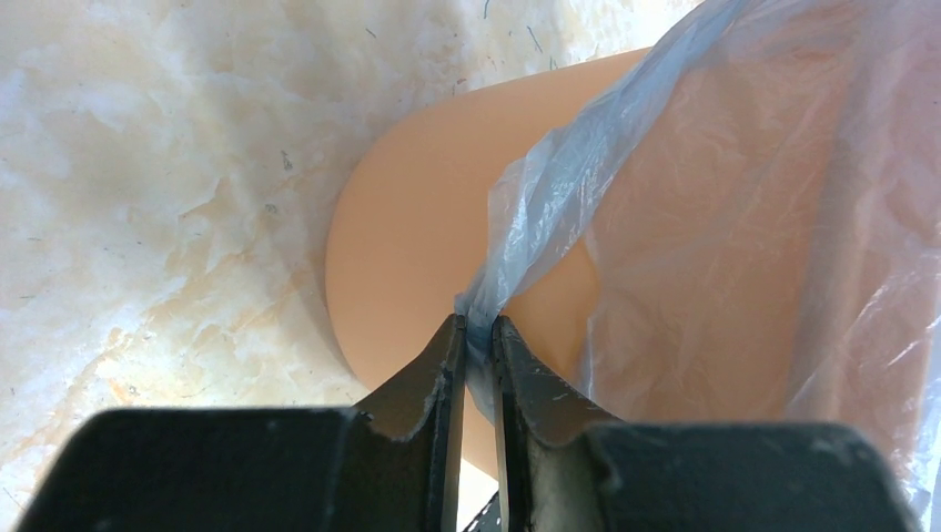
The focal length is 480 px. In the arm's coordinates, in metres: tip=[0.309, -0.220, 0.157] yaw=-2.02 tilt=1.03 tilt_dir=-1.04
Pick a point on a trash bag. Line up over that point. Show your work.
Trash bag: at (739, 176)
Going straight down, the gripper lands at: (478, 328)
Gap right in the picture ≈ 0.046 m
Gap up in the picture ≈ 0.045 m
Picture right, in the arm's axes = (cos(yaw), sin(yaw)) = (cos(-2.02), sin(-2.02)) = (-0.434, -0.901)
Picture up, in the arm's axes = (-sin(yaw), cos(yaw)) = (0.901, -0.434)
Move = gap right × picture right + gap up × picture up = 0.046 × (-0.434, -0.901) + 0.045 × (0.901, -0.434) = (0.021, -0.061) m
Target = tip + move = (0.309, -0.220) + (0.021, -0.061) = (0.330, -0.281) m
Distance to move = √(0.021² + (-0.061)²) = 0.065 m
Lined up already (within 0.02 m)? 0.065 ≥ 0.02, so no
